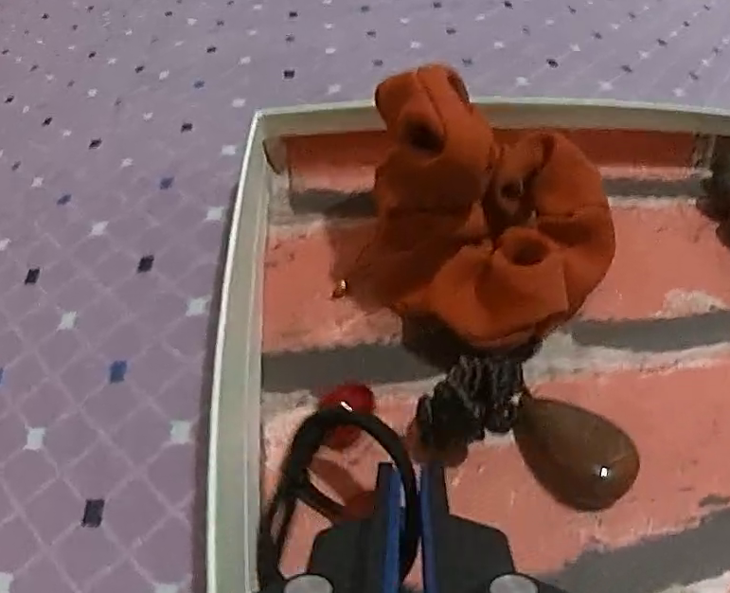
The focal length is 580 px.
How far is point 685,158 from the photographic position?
0.793 feet

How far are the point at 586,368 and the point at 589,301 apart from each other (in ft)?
0.099

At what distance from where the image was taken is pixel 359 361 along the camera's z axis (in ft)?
0.583

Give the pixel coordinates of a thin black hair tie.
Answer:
(300, 471)

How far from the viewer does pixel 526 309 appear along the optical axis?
0.506 ft

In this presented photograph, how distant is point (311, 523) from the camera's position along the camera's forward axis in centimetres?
14.2

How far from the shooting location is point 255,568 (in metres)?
0.129

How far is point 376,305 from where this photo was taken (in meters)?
0.193

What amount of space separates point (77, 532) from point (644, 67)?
389 mm

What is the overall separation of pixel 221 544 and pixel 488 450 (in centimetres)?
7.9

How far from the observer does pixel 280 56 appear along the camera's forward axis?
34.0 centimetres

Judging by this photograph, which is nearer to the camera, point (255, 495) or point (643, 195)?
point (255, 495)

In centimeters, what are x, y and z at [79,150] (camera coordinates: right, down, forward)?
(-15.6, -8.0, 28.5)

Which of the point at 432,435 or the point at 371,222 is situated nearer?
the point at 432,435

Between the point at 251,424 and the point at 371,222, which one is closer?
the point at 251,424

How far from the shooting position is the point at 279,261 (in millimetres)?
209

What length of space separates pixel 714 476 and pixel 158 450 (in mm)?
165

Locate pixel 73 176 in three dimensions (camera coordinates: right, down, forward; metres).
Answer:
(-0.149, -0.062, 0.267)

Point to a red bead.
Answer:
(349,403)
